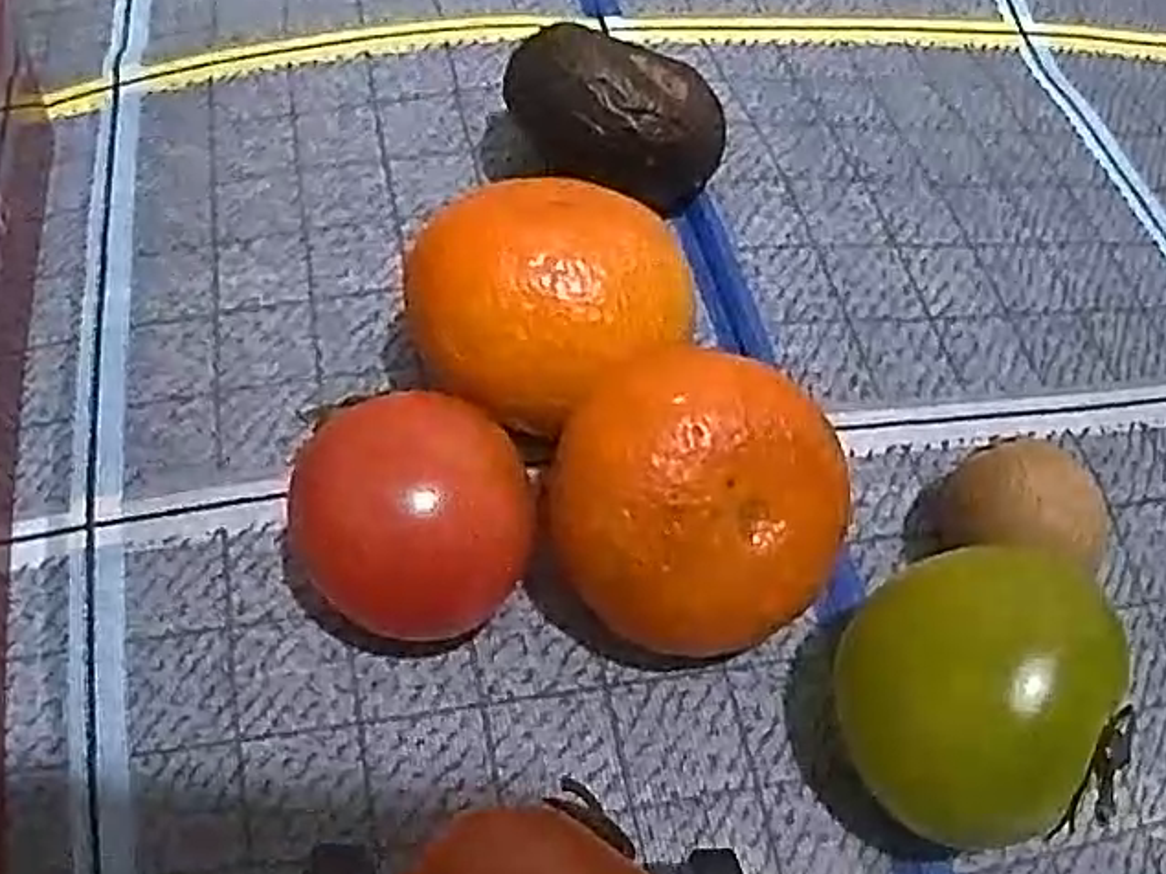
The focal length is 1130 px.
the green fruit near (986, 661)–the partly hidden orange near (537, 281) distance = 7.3 centimetres
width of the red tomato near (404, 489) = 3.0 centimetres
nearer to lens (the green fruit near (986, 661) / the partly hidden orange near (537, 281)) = the green fruit
